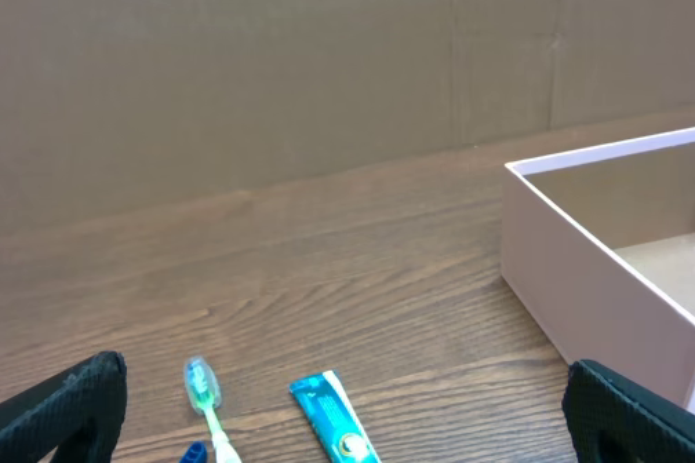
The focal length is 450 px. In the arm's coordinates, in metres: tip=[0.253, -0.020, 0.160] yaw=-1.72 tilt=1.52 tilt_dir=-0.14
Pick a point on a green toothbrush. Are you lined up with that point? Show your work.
Green toothbrush: at (202, 386)
Spot straight below the gripper: below the picture
Offset right in the picture ≈ -0.119 m
Offset up in the picture ≈ 0.137 m
Picture right, in the arm's axes = (cos(yaw), sin(yaw)) = (cos(-1.72), sin(-1.72)) = (-0.149, -0.989)
Picture up, in the arm's axes = (-sin(yaw), cos(yaw)) = (0.989, -0.149)
Move = offset right × picture right + offset up × picture up = -0.119 × (-0.149, -0.989) + 0.137 × (0.989, -0.149) = (0.153, 0.097) m
Goal = tip + move = (0.253, -0.020) + (0.153, 0.097) = (0.406, 0.077) m
Length of the move = √(0.153² + 0.097²) = 0.181 m
Lined up (within 0.02 m)? 0.181 ≥ 0.02, so no
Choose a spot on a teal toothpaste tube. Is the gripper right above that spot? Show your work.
Teal toothpaste tube: at (317, 392)
Spot straight below the gripper: below the picture
Offset right in the picture ≈ -0.041 m
Offset up in the picture ≈ 0.130 m
Picture right, in the arm's axes = (cos(yaw), sin(yaw)) = (cos(-1.72), sin(-1.72)) = (-0.149, -0.989)
Picture up, in the arm's axes = (-sin(yaw), cos(yaw)) = (0.989, -0.149)
Move = offset right × picture right + offset up × picture up = -0.041 × (-0.149, -0.989) + 0.130 × (0.989, -0.149) = (0.135, 0.021) m
Goal = tip + move = (0.253, -0.020) + (0.135, 0.021) = (0.388, 0.001) m
Length of the move = √(0.135² + 0.021²) = 0.137 m
Lined up (within 0.02 m)? 0.137 ≥ 0.02, so no
